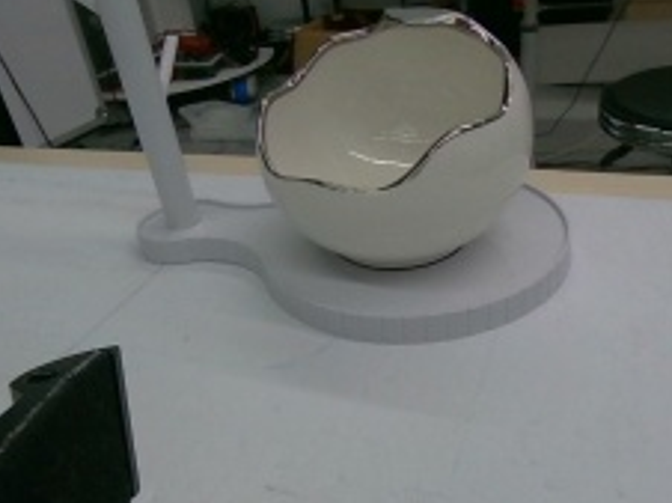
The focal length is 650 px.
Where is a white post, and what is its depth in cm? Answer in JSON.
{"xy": [156, 135], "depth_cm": 36.0}
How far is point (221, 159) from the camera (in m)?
0.51
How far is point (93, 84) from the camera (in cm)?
242.2
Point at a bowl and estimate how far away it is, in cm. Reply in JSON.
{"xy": [396, 120], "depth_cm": 36.0}
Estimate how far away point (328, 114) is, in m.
0.35
